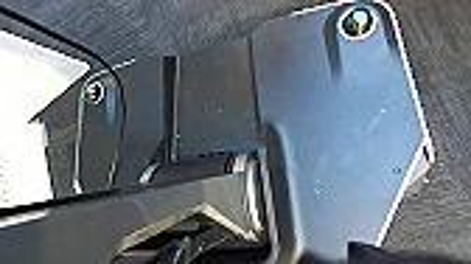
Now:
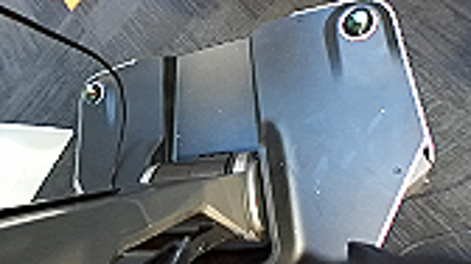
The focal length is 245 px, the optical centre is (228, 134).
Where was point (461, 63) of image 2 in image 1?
out of view
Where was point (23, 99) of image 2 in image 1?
[51, 14]
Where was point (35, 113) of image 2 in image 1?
[58, 33]
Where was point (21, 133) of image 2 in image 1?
[40, 55]
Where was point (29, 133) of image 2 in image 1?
[48, 57]
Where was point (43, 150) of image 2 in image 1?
[57, 76]
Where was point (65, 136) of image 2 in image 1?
[82, 69]
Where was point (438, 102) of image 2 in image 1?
[447, 176]
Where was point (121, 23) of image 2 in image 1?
out of view
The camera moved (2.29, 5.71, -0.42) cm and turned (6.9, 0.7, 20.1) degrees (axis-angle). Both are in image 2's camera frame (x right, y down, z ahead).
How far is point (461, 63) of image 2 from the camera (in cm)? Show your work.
In image 1: out of view, so can't triangulate
Depth ~ 54.8 cm
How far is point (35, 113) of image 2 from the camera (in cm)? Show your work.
In image 1: (58, 33)
Lens distortion: small
Corrected for the turn = (58, 33) rotated by (-6.9, -0.7, -20.1) degrees = (39, 127)
Parallax in y = 127 - 113 = 14 px
Pixels from centre = 127 - 134 = -7 px
Depth = (focal length * move down - pixels from centre * move ahead) / parallax = (245 * 5.71 - (-7) * (-0.42)) / 14 = (1398.95 - 2.94) / 14 = 1396.01 / 14 = 99.7 cm
